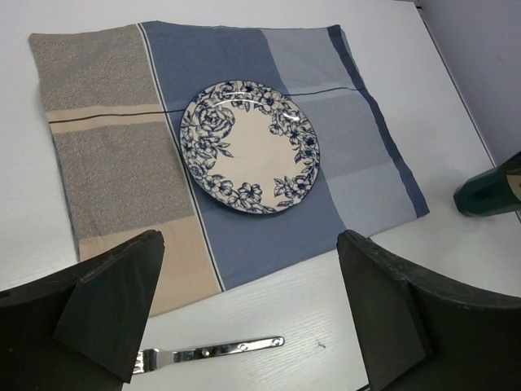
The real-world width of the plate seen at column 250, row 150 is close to 21.2cm.
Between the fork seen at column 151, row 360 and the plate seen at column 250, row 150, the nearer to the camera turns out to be the fork.
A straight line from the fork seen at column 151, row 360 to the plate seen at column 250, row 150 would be 30.0cm long.
